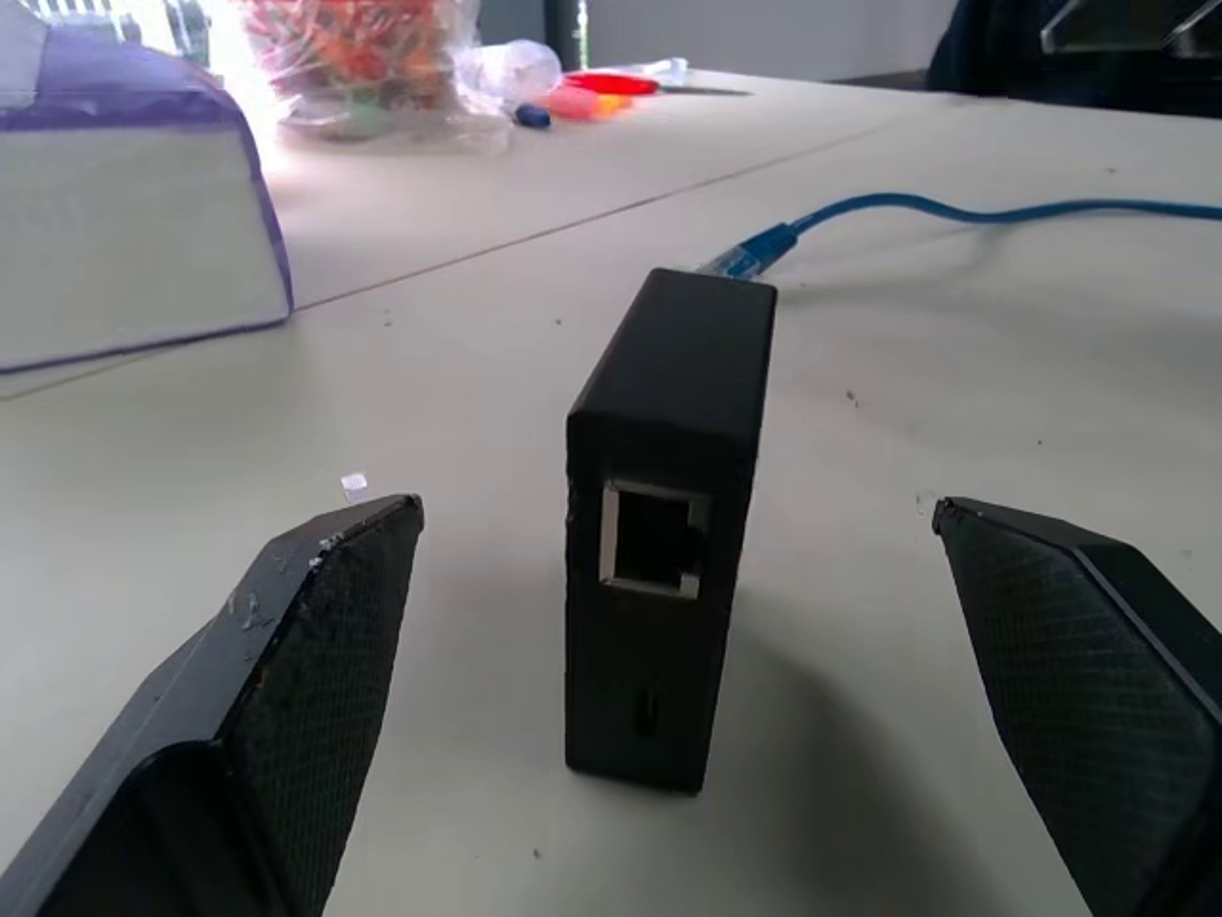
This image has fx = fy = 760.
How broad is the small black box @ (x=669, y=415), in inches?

0.7 in

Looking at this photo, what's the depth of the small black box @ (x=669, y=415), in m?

0.077 m

